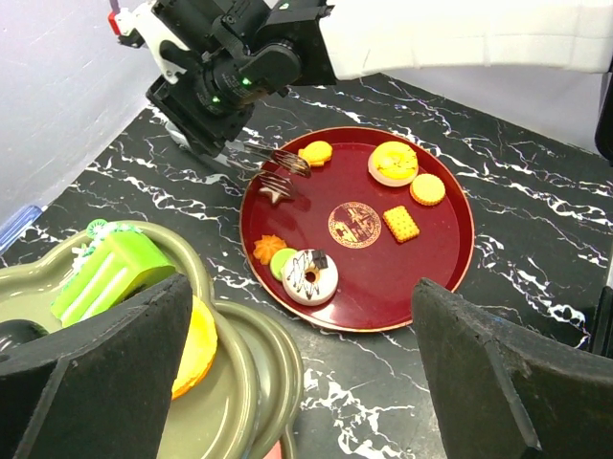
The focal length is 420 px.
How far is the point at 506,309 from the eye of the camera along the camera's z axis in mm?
508

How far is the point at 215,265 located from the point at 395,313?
0.765 feet

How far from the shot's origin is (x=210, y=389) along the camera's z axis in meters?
0.228

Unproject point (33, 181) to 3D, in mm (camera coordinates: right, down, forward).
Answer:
(-373, -66, 560)

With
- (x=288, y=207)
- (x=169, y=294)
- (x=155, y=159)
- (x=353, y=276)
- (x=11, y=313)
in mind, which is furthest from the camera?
(x=155, y=159)

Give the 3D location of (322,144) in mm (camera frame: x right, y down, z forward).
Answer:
(23, -122, 600)

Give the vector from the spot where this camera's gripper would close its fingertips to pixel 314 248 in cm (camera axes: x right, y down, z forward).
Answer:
(1.3, 0.5, 39.3)

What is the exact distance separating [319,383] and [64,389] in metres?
0.425

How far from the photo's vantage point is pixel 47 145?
556mm

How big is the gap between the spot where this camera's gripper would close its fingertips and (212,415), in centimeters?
12.0

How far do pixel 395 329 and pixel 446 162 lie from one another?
27.0 cm

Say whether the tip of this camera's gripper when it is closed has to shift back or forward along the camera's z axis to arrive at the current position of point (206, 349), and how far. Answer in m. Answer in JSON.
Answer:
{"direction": "forward", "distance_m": 0.069}

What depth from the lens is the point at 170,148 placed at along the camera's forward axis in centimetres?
62.2

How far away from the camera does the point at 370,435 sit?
0.441 metres

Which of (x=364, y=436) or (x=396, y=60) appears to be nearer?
(x=396, y=60)

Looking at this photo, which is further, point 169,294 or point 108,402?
point 169,294

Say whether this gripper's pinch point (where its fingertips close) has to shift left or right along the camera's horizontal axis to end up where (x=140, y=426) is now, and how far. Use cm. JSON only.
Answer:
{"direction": "left", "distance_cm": 4.0}

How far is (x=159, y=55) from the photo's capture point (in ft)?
1.340

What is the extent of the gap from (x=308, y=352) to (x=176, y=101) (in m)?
0.313

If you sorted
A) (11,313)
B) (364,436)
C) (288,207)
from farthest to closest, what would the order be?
1. (288,207)
2. (364,436)
3. (11,313)

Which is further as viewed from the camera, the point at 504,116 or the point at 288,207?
the point at 504,116

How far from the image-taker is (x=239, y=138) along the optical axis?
24.92 inches

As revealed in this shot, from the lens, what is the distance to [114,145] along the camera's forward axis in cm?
62.6

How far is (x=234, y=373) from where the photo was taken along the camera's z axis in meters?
0.230

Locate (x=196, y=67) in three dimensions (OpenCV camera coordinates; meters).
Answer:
(-0.109, -0.161, 0.410)

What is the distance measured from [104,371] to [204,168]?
1.784 ft

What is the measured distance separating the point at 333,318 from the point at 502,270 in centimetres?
23.0
